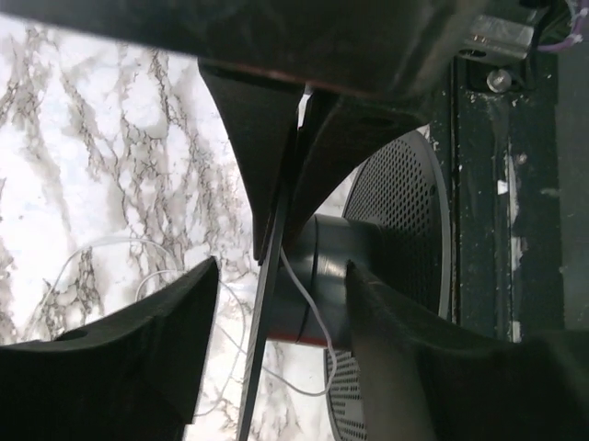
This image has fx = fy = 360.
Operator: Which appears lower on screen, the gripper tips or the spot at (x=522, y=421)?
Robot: the spot at (x=522, y=421)
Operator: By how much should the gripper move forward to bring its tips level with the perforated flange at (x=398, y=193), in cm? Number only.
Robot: 5.0
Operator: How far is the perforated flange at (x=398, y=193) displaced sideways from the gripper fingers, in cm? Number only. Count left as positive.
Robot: -5.8
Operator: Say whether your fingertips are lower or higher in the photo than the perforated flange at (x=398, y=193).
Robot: lower
